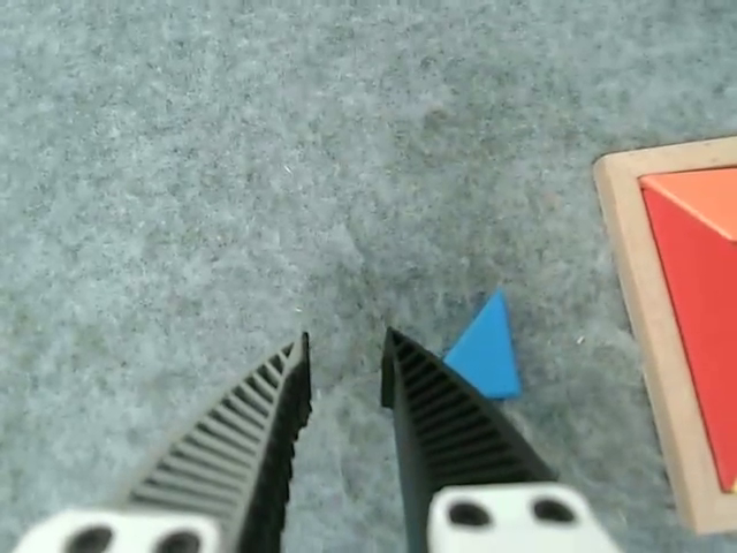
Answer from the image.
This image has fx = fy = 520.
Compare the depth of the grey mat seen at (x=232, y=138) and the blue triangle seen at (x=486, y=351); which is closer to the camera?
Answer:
The blue triangle is closer to the camera.
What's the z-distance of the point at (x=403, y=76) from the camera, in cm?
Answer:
The depth is 20.8cm.
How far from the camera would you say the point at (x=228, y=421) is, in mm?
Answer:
Looks like 99mm.
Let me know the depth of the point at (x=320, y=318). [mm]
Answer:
It's about 182mm away.
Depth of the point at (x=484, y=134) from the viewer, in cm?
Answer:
It's roughly 19.9cm from the lens.
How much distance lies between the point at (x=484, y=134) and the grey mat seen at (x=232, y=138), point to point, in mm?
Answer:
About 98mm.
